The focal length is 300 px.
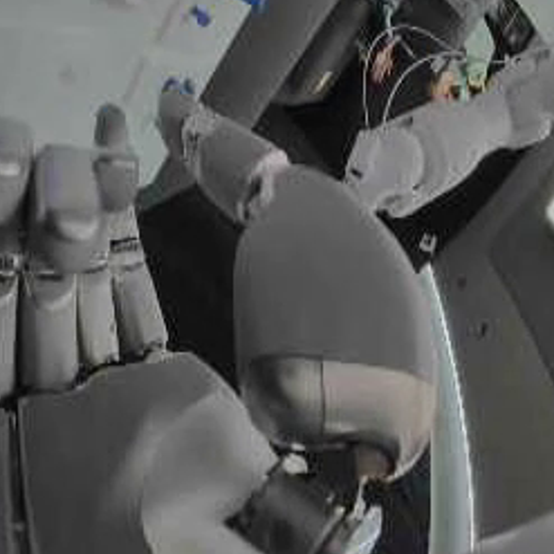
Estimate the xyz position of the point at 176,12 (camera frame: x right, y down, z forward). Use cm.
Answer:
(-8.0, -19.0, 21.4)

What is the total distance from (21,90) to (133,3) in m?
0.106

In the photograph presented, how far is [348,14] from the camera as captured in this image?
127.5cm

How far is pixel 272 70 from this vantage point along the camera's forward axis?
60.8cm

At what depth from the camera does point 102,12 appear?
15.3 centimetres

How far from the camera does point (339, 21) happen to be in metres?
1.288

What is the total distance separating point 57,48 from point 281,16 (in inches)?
16.20

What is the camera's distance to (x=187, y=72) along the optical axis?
0.315 metres

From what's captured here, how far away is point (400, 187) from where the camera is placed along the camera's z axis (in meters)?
0.358

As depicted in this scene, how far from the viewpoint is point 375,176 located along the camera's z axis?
1.185ft

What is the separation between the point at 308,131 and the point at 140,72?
3.027 meters

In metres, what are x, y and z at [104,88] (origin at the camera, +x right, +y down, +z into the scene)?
(-0.151, -0.135, 0.215)

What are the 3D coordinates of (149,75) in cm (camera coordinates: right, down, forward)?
(-12.4, -16.4, 25.5)

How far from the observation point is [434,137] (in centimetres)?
36.7

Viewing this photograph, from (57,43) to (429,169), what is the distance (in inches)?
16.46

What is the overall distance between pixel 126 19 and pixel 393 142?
1.050 feet

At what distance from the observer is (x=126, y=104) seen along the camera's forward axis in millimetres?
259

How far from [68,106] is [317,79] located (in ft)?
5.564
